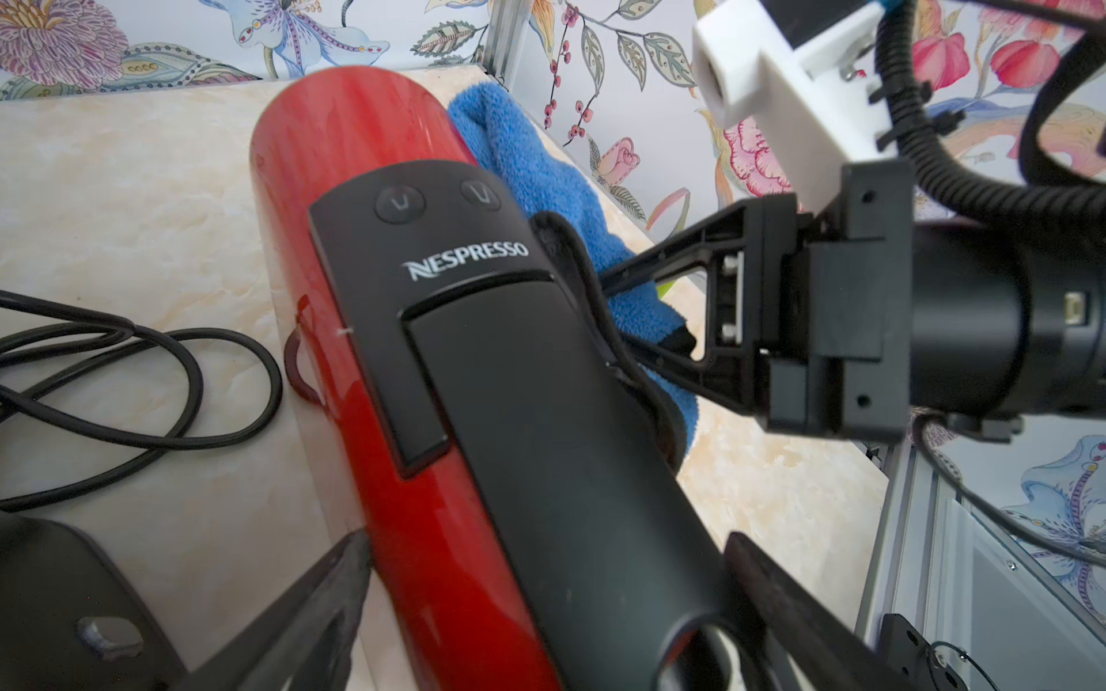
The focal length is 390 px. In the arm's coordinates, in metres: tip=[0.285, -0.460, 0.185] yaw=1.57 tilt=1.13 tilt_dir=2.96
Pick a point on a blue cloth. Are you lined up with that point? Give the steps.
Blue cloth: at (547, 183)
Going straight down, the gripper lands at: (443, 605)
Gap right in the picture: about -0.005 m, ignoring height (the point only appears right of the landing spot because of the viewpoint)
Gap up in the picture: about 0.121 m
Picture right, in the arm's axes = (cos(yaw), sin(yaw)) = (cos(1.57), sin(1.57)) = (0.001, 1.000)
Picture up, in the arm's axes = (-sin(yaw), cos(yaw)) = (-1.000, 0.001)
Move = gap right * picture right + gap up * picture up = -0.005 * (0.001, 1.000) + 0.121 * (-1.000, 0.001) = (-0.121, -0.005) m
Goal = tip + move = (0.285, -0.460) + (-0.121, -0.005) = (0.164, -0.465) m
Length of the move = sqrt((-0.121)^2 + (-0.005)^2) = 0.121 m
Lined up (within 0.02 m)? 0.121 >= 0.02, so no
